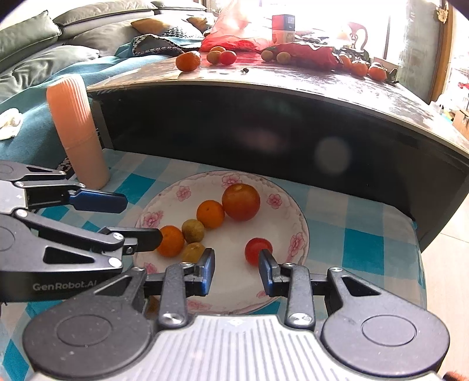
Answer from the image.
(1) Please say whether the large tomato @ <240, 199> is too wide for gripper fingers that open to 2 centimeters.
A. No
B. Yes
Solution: B
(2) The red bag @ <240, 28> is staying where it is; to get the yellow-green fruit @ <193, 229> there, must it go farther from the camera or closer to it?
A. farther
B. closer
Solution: A
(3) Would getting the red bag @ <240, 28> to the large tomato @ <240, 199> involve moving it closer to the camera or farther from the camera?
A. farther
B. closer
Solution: B
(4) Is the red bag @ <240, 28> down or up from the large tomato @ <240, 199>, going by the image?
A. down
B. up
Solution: B
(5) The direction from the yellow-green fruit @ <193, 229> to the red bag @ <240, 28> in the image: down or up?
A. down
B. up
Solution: B
